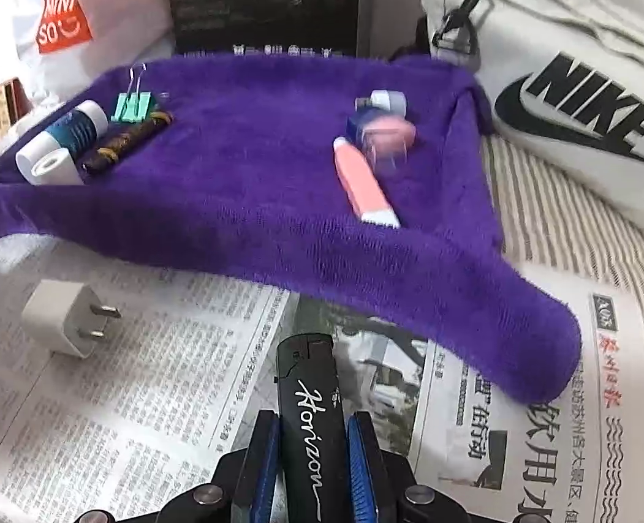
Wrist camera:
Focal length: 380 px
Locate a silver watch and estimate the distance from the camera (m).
The camera can't see the silver watch from here.

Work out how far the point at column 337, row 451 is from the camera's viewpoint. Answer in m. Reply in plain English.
From the viewpoint of this photo, the point at column 337, row 451 is 0.102 metres away.

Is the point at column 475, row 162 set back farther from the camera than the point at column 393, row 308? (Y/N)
Y

